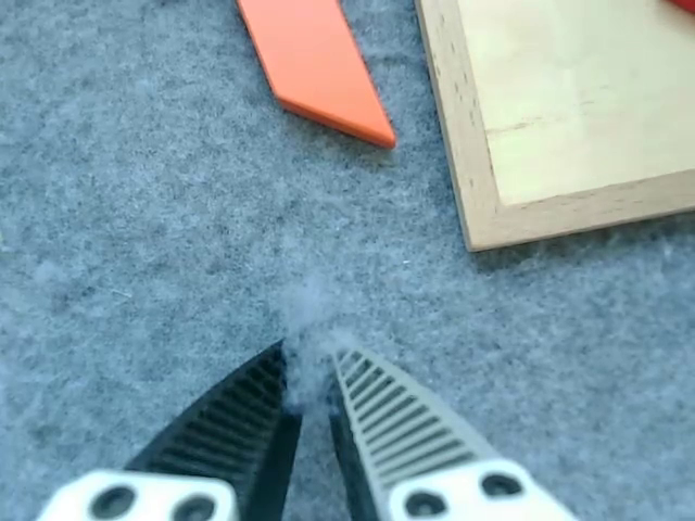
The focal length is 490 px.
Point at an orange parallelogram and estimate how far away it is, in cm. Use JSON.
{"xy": [315, 60], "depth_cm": 12.8}
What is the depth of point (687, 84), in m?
0.124
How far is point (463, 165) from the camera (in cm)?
12.2
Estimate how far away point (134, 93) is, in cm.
14.3
